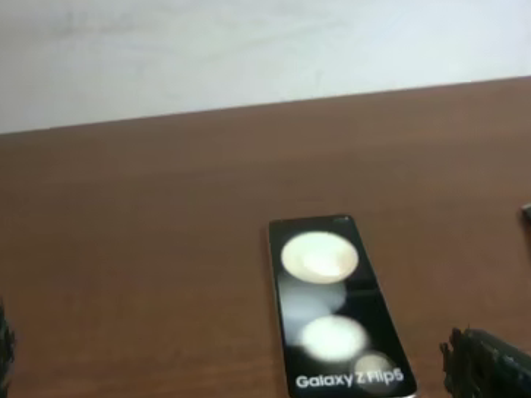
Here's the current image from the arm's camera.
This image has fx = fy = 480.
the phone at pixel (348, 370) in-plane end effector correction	Right 2.5 in, down 5.7 in
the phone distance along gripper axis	4.9 in
